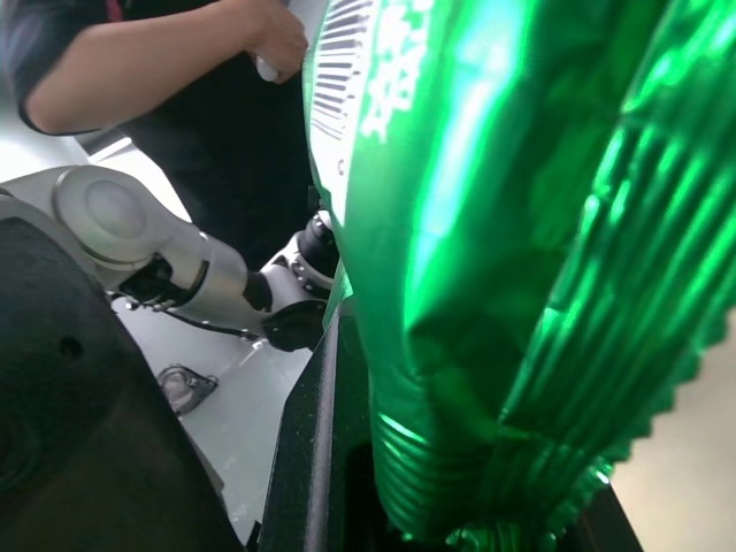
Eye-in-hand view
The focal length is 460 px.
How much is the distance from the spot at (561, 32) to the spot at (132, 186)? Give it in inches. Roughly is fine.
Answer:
Around 12 inches.
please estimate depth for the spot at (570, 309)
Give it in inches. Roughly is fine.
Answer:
Around 2 inches.
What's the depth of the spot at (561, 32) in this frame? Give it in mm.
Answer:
Around 42 millimetres.
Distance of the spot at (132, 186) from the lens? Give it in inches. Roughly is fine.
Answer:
Around 12 inches.
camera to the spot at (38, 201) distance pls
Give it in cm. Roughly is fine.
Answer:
Around 25 centimetres.
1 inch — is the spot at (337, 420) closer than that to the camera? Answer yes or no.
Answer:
No.
